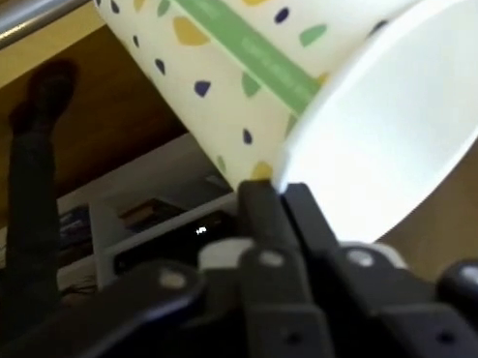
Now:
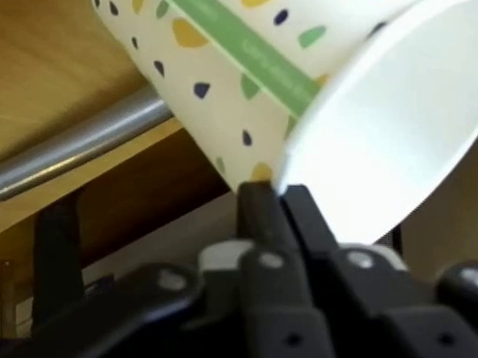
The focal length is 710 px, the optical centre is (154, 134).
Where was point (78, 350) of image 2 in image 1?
on the gripper
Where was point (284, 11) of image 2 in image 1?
moved
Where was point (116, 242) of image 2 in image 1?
[91, 173]
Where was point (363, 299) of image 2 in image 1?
on the gripper
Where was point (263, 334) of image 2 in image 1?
on the gripper
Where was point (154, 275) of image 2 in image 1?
on the gripper
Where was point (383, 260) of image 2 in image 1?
on the gripper
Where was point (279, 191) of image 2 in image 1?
on the gripper
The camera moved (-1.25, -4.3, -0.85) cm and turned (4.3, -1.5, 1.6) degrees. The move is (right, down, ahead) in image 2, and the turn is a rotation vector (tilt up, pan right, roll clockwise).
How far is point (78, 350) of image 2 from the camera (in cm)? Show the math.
Same point in image 1: it moves with the camera, so can't triangulate
Depth by eye ≈ 10.0 cm
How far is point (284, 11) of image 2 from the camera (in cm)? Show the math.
Same point in image 1: it moved, so can't triangulate
Depth by eye ≈ 16.4 cm
